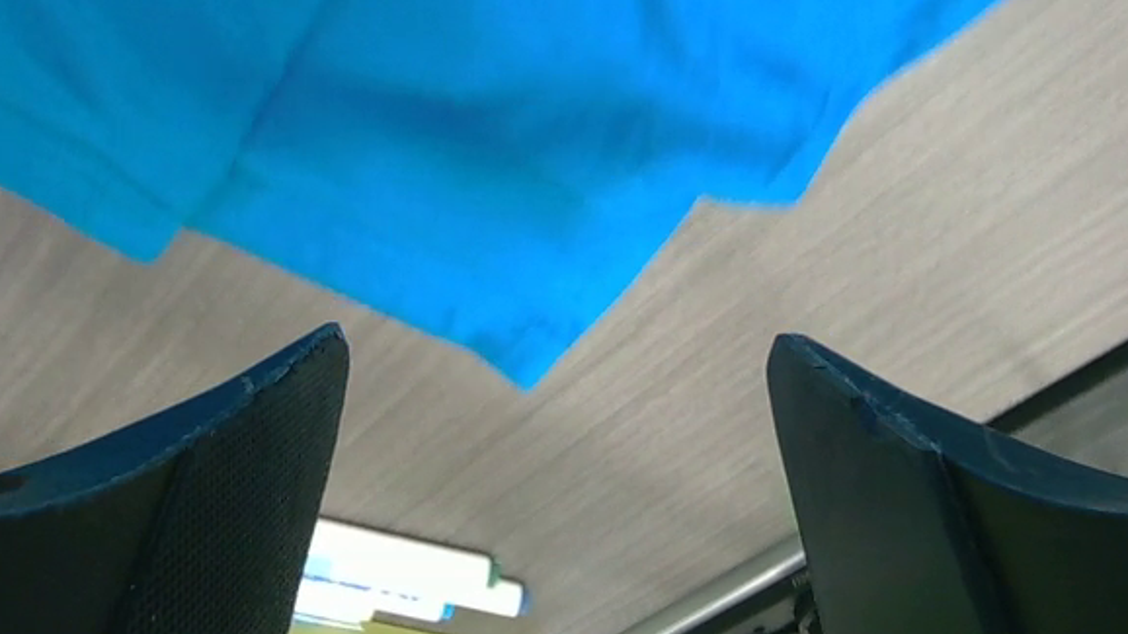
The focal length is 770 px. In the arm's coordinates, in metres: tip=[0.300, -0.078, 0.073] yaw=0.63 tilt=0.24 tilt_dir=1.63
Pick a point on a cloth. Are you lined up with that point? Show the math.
Cloth: pixel (420, 38)
Spot straight below the gripper: (534, 174)
Gap right in the image ≈ -0.024 m
Gap up in the image ≈ 0.038 m
Image right, in the arm's axes = (cos(yaw), sin(yaw)) = (cos(0.63), sin(0.63)) = (0.808, 0.589)
Image up, in the arm's axes = (-sin(yaw), cos(yaw)) = (-0.589, 0.808)
Move = gap right × image right + gap up × image up = -0.024 × (0.808, 0.589) + 0.038 × (-0.589, 0.808) = (-0.042, 0.017) m
Goal = tip + move = (0.300, -0.078) + (-0.042, 0.017) = (0.258, -0.061) m
Distance to move = √((-0.042)² + 0.017²) = 0.045 m
Lined up (within 0.02 m)? 0.045 ≥ 0.02, so no
